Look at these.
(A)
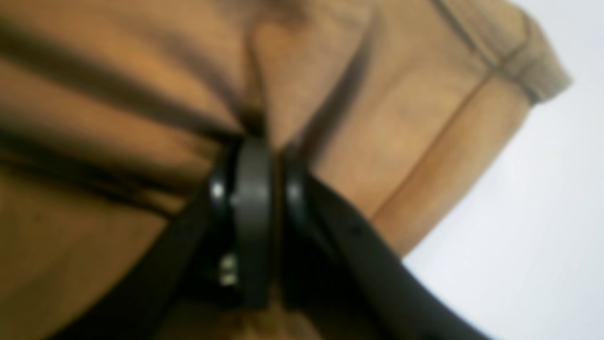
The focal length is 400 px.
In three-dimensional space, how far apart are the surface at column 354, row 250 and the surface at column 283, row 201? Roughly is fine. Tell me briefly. About 26 mm, straight-line.
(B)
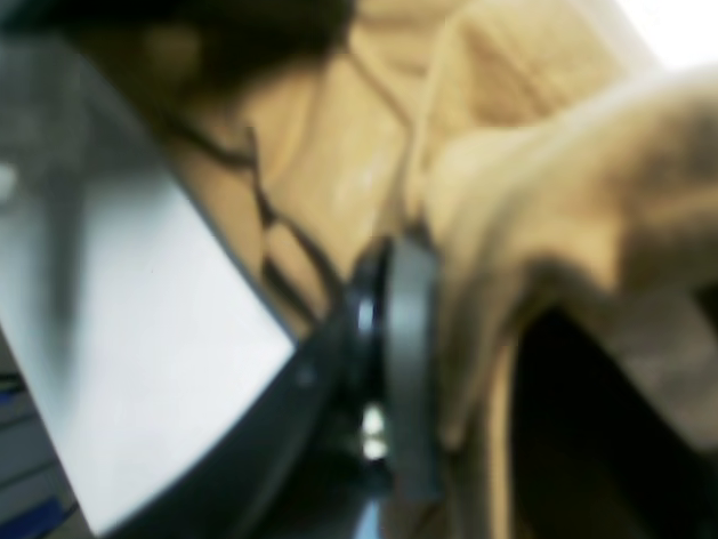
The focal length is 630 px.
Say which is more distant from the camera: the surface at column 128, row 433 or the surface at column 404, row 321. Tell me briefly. I think the surface at column 128, row 433.
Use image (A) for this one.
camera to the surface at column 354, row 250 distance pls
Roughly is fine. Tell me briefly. Roughly 73 mm from the viewpoint.
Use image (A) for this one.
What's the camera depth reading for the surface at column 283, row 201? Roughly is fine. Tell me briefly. Close to 93 mm.
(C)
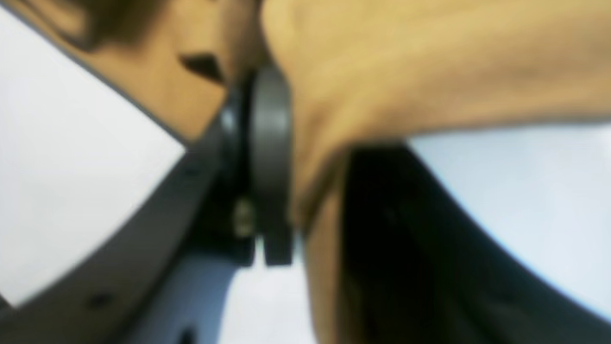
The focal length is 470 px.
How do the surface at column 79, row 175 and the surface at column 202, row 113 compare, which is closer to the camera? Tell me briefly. It looks like the surface at column 202, row 113 is nearer.
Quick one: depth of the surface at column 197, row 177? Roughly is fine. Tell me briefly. I'd estimate 82 mm.
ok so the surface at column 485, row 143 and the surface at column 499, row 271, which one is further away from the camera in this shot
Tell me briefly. The surface at column 485, row 143 is deeper.
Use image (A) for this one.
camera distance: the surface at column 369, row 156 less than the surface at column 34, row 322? No.
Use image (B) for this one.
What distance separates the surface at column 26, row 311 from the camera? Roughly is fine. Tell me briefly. Around 242 mm.
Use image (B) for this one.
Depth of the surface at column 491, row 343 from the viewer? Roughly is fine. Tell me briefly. About 89 mm from the camera.
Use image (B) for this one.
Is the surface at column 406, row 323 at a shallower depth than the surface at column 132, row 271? Yes.
